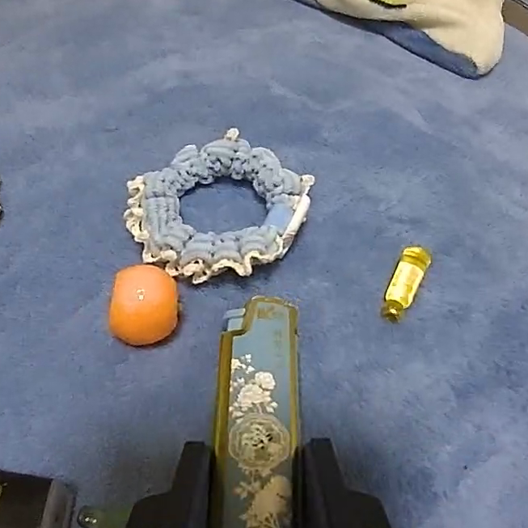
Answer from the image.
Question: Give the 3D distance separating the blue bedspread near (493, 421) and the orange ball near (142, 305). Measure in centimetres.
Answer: 11.3 cm.

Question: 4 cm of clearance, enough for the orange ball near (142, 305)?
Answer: Yes.

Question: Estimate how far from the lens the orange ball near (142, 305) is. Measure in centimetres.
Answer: 13.8 cm.

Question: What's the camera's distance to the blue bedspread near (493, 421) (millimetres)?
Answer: 142 mm.

